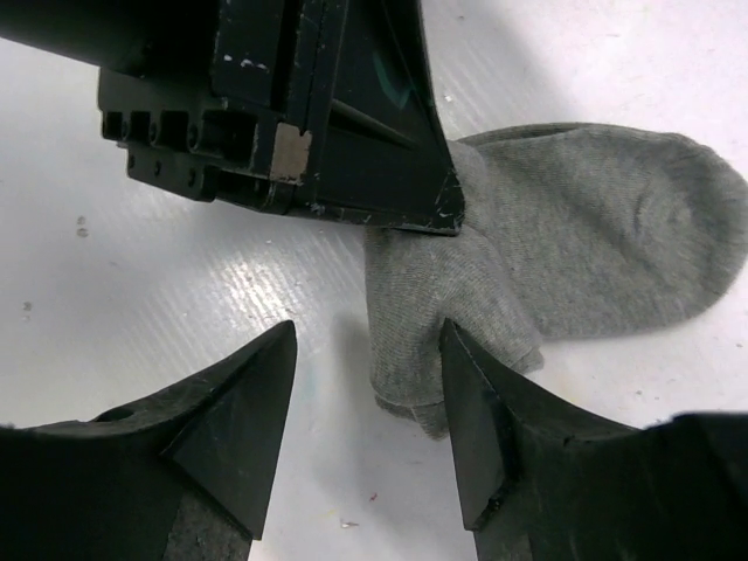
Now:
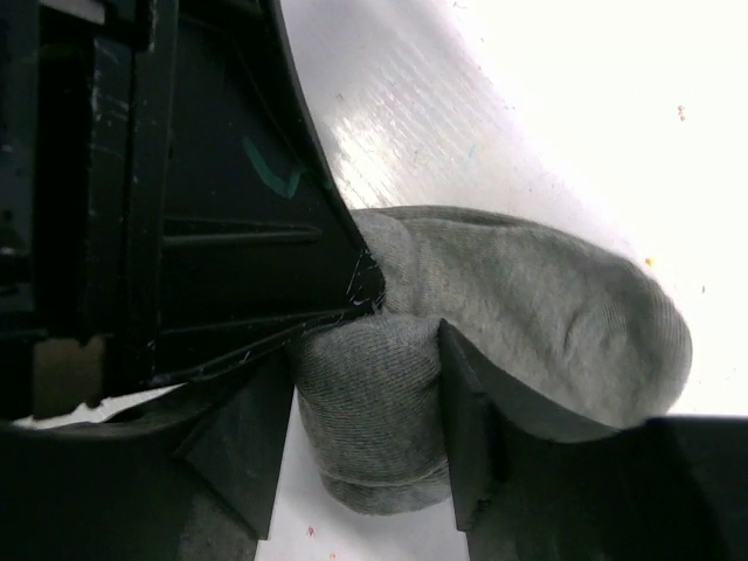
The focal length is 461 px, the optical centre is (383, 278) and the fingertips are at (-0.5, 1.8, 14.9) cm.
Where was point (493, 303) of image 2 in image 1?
[563, 206]
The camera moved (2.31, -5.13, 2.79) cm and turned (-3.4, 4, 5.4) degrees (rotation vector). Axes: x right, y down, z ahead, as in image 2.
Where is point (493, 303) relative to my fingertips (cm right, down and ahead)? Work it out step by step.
In image 1: (563, 206)
Lens distortion: small
Without the rotation = (563, 206) rotated by (3.4, -4, -5.4) degrees = (520, 165)
Parallax in y = 165 - 303 = -138 px
Pixels from centre = 165 - 278 = -113 px
Depth = (focal length * move down - pixels from centre * move ahead) / parallax = (461 * (-5.13) - (-113) * 2.79) / (-138) = (-2364.93 - (-315.27)) / (-138) = -2049.66 / (-138) = 14.9 cm
Right of the camera = (x - centre x) * depth / focal length = (493 - 383) * 14.9 / 461 = 3.6 cm
Down from the camera = (y - centre y) * depth / focal length = (303 - 278) * 14.9 / 461 = 0.8 cm
From the fingertips = (right, down, depth) - fingertips = (3.6, 0.8, 14.9) - (-0.5, 1.8, 14.9) = (4.1, -1.0, 0.0) cm
Between the fingers? maybe
